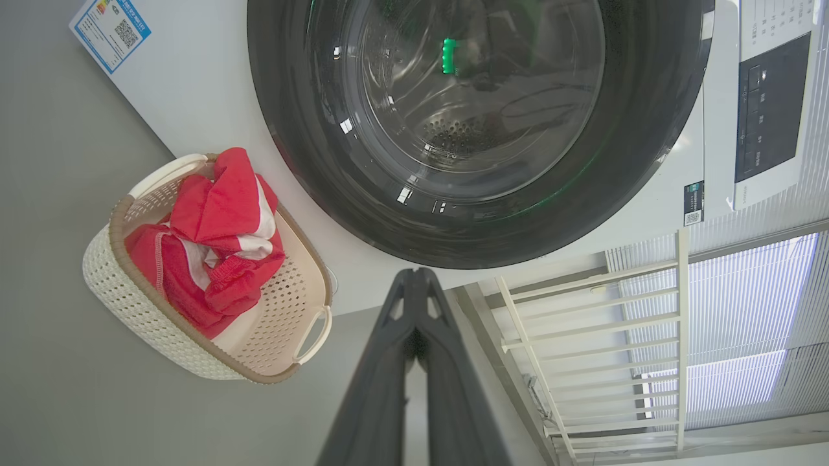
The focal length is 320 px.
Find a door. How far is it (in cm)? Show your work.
Position in the image: (311, 129)
Edges: (272, 134), (678, 134)
Size in pixels = 678 - 272 = 406 px
Real size ≈ 48.5 cm
Depth = focal length * real size / size in pixels = 320 * 48.5 / 406 = 38.2 cm
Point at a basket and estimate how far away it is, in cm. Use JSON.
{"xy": [142, 318], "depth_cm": 34.8}
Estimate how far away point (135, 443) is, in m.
0.371
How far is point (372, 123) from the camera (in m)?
0.448
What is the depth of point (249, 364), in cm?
47.9
